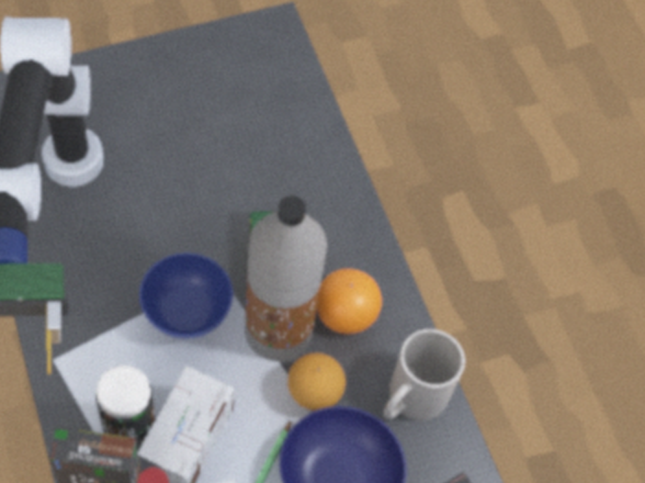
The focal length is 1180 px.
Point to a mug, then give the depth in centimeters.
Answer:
(429, 366), 152.7 centimeters

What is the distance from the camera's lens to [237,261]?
5.225 ft

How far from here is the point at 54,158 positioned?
161.0 cm

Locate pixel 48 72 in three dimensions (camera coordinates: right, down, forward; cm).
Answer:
(-30.5, -18.9, 129.5)

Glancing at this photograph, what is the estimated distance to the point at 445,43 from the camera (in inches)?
104.08

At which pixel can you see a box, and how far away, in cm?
(94, 469), 125.5 cm

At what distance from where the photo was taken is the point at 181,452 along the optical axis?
137.6 centimetres

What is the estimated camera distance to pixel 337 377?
145.6 cm

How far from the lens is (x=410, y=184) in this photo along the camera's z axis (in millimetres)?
2451

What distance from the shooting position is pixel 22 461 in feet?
6.844

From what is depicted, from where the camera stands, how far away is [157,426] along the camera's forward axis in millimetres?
1389
